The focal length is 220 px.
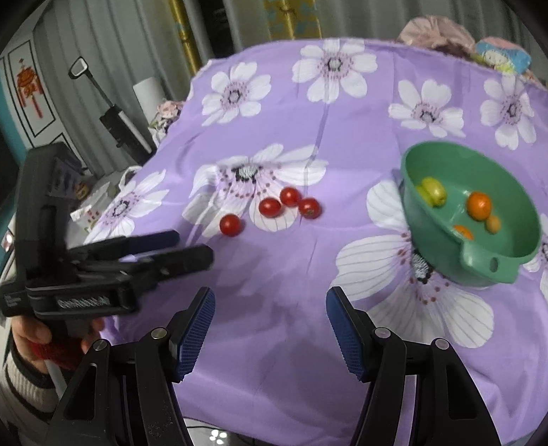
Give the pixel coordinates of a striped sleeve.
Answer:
(20, 377)

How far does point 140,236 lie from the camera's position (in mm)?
183

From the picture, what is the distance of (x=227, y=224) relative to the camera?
0.905 ft

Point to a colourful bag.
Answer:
(502, 54)

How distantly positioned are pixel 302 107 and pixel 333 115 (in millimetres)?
101

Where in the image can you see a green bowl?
[439,249]

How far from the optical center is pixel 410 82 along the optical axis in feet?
1.417

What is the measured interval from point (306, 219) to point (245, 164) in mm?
160

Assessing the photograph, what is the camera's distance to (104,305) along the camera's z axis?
7.6 centimetres

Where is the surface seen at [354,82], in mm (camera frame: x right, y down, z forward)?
(224, -396, 489)

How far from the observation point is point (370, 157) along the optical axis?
13.10 inches

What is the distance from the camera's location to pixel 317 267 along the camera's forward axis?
8.90 inches

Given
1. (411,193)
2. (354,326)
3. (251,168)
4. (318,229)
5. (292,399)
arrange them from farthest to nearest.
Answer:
(251,168) > (318,229) > (411,193) > (292,399) > (354,326)

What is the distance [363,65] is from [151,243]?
2.156ft

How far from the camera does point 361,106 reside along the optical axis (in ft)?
1.629

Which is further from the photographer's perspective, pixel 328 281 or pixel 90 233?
pixel 90 233

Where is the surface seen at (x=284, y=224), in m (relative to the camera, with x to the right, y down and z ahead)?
(0.013, 0.001, 0.282)

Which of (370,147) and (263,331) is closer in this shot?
(263,331)

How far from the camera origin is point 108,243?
156 millimetres

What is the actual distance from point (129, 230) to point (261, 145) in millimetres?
319
